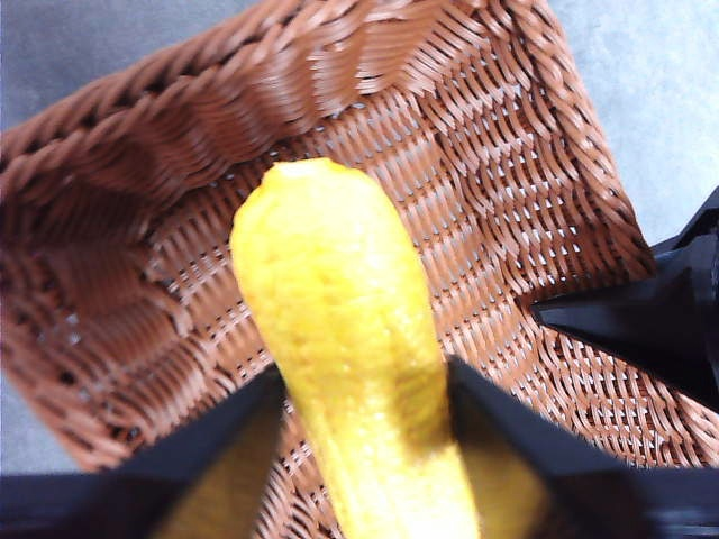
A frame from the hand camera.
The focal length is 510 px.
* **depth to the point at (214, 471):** 11.2 cm.
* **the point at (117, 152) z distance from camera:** 18.7 cm.
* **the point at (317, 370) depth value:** 13.0 cm.
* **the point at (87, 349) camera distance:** 20.4 cm.
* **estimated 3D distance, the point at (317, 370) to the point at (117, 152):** 11.8 cm.
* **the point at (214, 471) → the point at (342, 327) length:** 4.3 cm.
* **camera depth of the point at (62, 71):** 26.4 cm.
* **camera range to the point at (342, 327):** 12.6 cm.
